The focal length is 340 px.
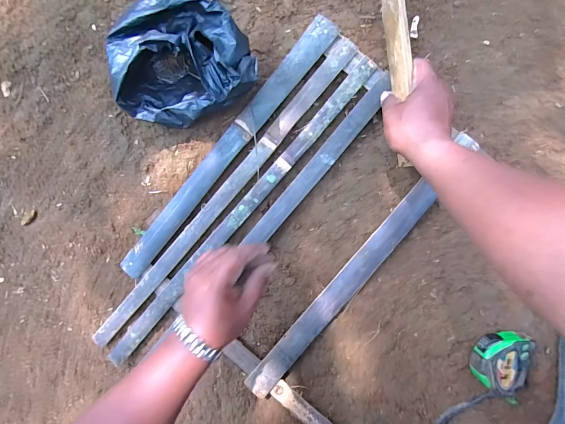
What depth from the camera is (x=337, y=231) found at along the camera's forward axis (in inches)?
19.73

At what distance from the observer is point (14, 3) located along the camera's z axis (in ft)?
1.739

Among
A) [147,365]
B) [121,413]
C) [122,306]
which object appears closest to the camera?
[121,413]

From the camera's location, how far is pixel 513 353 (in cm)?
45.1

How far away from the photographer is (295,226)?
508mm

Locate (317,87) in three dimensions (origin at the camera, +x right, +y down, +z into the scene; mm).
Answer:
(49, -177, 480)

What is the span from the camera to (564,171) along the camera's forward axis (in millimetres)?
480

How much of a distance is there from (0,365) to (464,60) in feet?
2.831

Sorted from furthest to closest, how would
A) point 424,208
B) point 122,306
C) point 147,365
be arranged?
point 122,306, point 424,208, point 147,365

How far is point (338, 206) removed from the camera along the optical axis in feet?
1.640

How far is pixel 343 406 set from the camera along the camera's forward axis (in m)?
0.510

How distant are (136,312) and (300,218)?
29.2 centimetres

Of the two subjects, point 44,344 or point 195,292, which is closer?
point 195,292

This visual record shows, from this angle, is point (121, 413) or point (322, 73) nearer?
point (121, 413)

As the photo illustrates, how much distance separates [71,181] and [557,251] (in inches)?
24.18

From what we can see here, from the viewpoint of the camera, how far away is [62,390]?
538mm

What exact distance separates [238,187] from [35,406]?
0.494 metres

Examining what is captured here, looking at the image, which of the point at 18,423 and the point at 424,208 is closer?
the point at 424,208

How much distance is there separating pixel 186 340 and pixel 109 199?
293 mm

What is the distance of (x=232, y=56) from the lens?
395 millimetres

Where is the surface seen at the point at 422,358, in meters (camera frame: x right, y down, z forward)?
(0.208, 0.218, 0.501)

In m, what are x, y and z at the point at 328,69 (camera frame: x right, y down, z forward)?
(0.064, -0.200, 0.474)

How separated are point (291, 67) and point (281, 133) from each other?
9.2 cm
